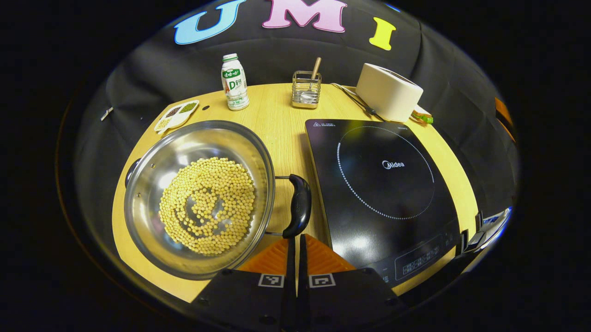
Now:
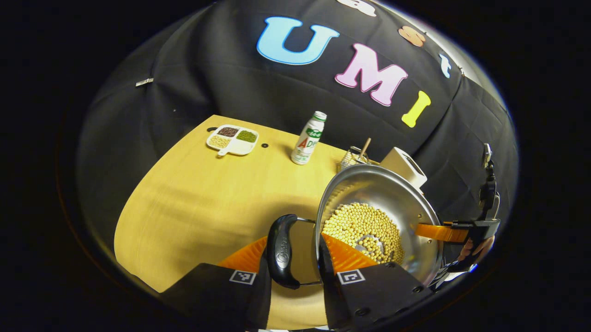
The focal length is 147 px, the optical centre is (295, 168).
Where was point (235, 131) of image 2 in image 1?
[179, 108]
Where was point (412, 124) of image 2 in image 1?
[387, 47]
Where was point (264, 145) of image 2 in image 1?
[205, 108]
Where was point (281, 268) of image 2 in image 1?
on the gripper
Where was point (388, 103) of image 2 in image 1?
[341, 29]
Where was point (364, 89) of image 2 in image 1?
[302, 24]
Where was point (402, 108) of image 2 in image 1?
[363, 33]
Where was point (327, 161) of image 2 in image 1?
[278, 96]
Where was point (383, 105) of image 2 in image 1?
[336, 32]
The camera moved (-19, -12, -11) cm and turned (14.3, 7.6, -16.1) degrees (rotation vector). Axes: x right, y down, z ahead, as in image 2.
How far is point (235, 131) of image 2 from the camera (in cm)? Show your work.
Match in image 1: (179, 108)
Lens distortion: too large to triangulate
Depth by eye ≈ 51.1 cm
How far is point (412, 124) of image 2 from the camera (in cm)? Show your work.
Match in image 1: (387, 47)
Lens distortion: too large to triangulate
Depth by eye ≈ 72.4 cm
